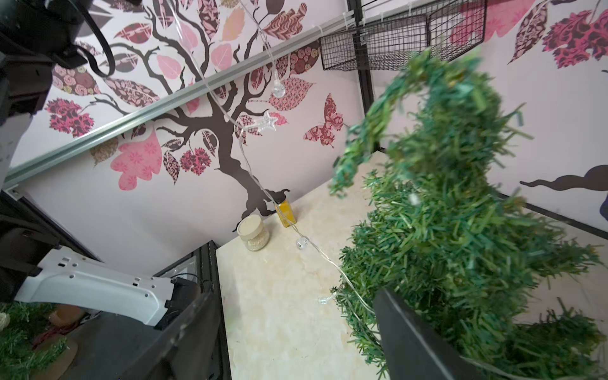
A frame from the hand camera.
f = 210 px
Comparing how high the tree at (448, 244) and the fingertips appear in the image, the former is higher.
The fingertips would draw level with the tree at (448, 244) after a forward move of 6 cm.
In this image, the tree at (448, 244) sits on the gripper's right.
